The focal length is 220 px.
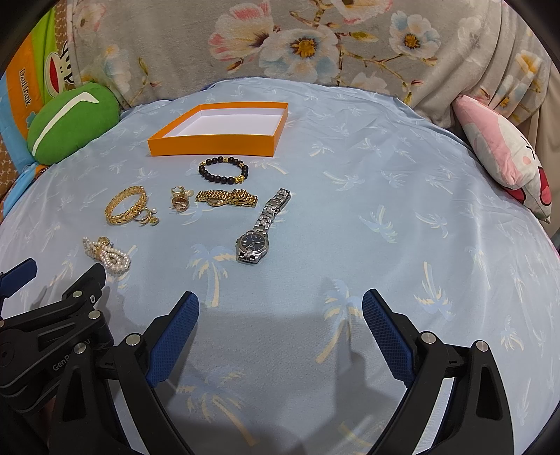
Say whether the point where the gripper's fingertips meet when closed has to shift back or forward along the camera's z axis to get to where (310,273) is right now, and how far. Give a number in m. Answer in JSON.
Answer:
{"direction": "forward", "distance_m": 0.028}

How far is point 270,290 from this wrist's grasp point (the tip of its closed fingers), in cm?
1.9

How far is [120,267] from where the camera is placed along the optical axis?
143 millimetres

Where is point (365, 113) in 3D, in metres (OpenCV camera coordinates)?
(0.190, -0.276, 0.411)

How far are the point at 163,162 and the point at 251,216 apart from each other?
189mm

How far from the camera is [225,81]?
1.618 ft

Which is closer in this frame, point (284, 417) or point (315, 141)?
point (284, 417)

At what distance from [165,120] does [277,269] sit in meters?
0.47

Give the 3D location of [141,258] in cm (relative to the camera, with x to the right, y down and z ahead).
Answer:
(-12.0, 2.0, 15.8)

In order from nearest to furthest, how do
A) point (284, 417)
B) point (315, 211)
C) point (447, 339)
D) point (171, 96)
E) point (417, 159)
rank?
point (284, 417) → point (447, 339) → point (315, 211) → point (417, 159) → point (171, 96)

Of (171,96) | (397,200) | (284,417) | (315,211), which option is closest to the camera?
(284,417)

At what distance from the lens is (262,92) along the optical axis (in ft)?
1.49

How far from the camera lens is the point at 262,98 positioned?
446 millimetres

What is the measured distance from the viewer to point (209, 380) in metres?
0.10

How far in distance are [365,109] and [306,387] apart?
0.54 meters

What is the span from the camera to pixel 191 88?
50.8 cm

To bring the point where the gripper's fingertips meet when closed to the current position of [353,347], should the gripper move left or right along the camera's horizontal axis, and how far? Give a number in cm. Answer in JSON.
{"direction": "right", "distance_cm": 4.4}

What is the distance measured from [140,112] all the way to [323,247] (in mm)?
601

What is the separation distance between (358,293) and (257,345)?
7.8 centimetres

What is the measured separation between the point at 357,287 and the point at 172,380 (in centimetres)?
14.1

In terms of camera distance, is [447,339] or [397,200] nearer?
[447,339]

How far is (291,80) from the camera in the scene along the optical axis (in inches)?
19.86

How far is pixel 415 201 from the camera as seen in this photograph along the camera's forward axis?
23.1 cm

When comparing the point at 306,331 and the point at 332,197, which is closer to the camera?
the point at 306,331

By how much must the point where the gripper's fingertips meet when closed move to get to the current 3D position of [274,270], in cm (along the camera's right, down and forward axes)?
(-0.6, -1.1, 2.9)

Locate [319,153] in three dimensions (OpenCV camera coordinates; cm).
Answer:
(5.6, -11.9, 29.7)

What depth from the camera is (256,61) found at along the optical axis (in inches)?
17.89
